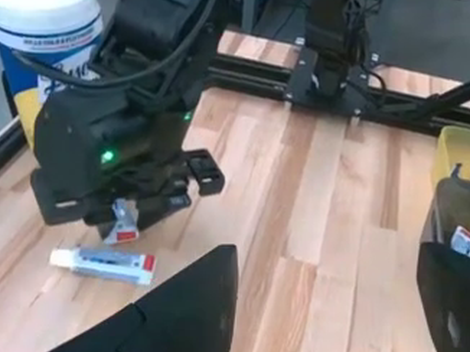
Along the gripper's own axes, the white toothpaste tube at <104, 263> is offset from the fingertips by 20 centimeters to the left, 20 centimeters down and 32 centimeters forward.
